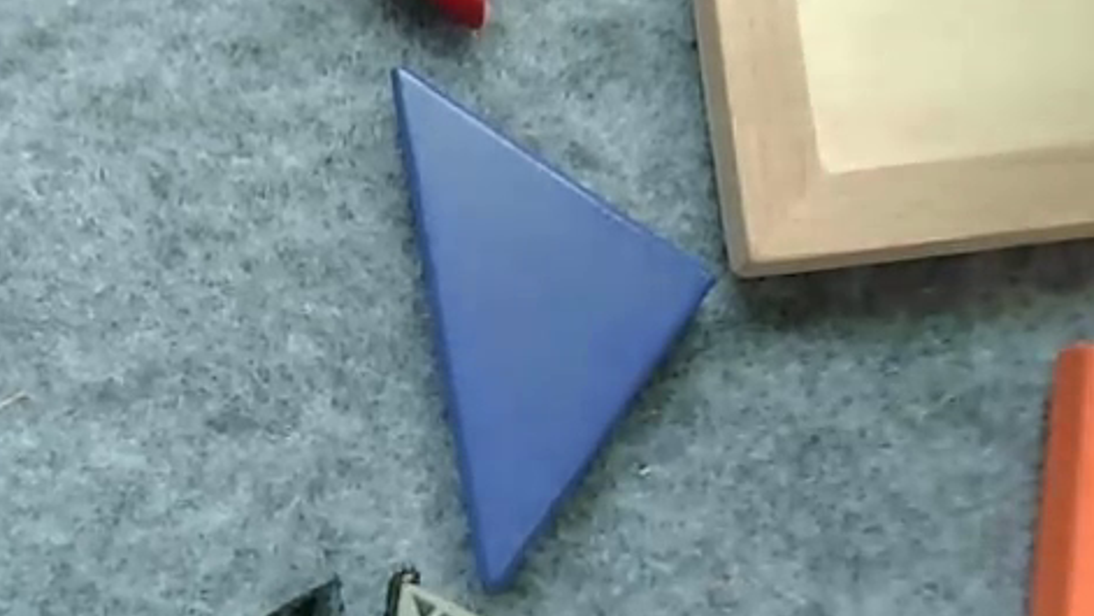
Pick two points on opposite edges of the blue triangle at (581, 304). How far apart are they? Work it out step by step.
True size: about 3.3 cm
Endpoints: (434, 331), (709, 282)
Apparent size = sqrt((709 - 434)^2 + (331 - 282)^2) = 279 px
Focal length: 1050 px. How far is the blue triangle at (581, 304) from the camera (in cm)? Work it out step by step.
Distance = focal length * true size / apparent size = 1050 * 3.3 / 279 = 12.4 cm
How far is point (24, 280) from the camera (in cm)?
13.8
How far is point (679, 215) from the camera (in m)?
0.135
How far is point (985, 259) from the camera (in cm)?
13.3
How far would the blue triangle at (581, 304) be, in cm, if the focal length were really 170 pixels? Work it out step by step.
Distance = focal length * true size / apparent size = 170 * 3.3 / 279 = 2.0 cm
